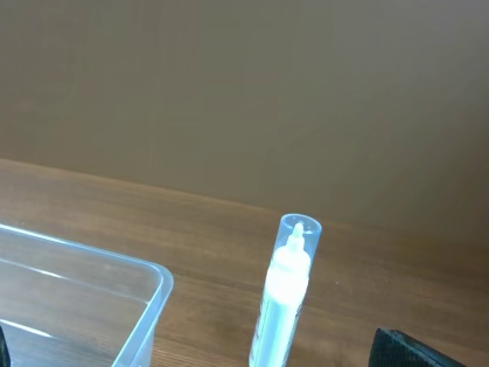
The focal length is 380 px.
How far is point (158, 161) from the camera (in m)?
0.628
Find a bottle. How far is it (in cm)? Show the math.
Location: (298, 239)
Edges: (264, 294), (301, 303)
Size in the image = √((301 - 264)² + (303 - 294)²) = 38 px
Actual size ≈ 2.7 cm
Distance = focal length · actual size / size in the image = 380 · 2.7 / 38 = 27.0 cm
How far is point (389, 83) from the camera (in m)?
0.498
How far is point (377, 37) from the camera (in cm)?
47.8
